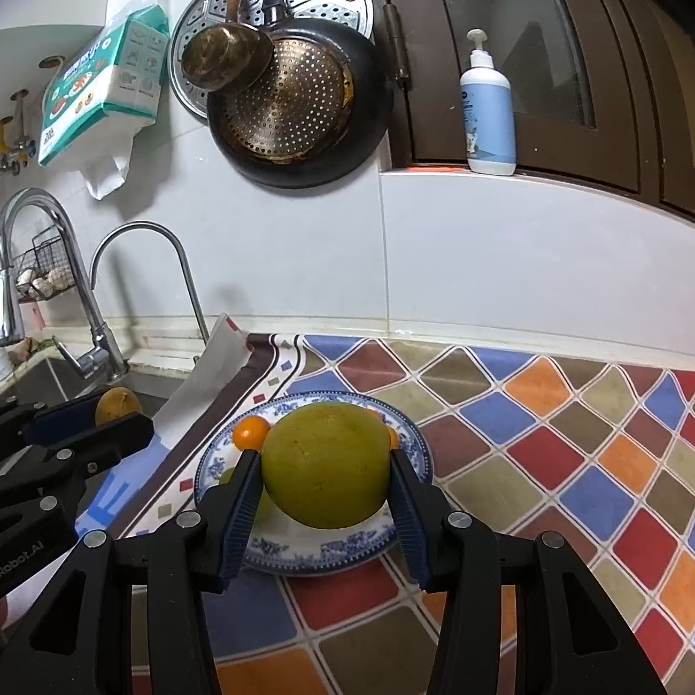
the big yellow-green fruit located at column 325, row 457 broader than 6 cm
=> No.
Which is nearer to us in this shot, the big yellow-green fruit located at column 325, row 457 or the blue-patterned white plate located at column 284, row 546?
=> The big yellow-green fruit.
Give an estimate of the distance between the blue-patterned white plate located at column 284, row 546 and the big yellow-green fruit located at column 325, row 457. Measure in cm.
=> Around 16.8 cm.
